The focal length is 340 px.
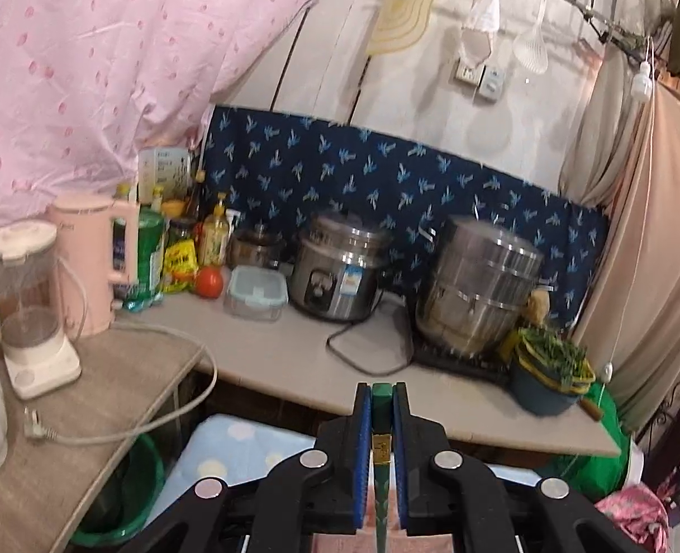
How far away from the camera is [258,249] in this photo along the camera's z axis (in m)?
1.022

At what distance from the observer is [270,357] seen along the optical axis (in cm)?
70.0

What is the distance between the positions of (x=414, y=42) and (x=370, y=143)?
0.351 m

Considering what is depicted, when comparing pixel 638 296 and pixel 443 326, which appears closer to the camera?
pixel 443 326

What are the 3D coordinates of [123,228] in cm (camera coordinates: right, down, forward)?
(-44.6, -10.4, 59.9)

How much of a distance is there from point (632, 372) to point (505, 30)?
142.5 cm

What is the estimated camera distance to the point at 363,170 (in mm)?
1050

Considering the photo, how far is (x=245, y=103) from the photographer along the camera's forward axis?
1120 mm

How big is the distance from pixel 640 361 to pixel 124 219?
1658 millimetres

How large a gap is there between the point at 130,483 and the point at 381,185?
3.462 ft

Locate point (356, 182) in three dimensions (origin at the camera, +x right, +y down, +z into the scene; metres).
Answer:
(0.047, -0.301, 1.068)

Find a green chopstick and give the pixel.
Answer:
(380, 499)

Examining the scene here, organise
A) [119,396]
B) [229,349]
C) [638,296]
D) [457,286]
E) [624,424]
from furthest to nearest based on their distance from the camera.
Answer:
1. [624,424]
2. [638,296]
3. [457,286]
4. [229,349]
5. [119,396]

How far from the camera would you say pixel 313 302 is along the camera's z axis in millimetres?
877

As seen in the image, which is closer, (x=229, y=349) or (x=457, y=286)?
(x=229, y=349)

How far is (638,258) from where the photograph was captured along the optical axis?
80.3cm

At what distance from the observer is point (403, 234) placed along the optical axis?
3.632ft

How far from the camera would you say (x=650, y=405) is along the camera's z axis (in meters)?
0.869
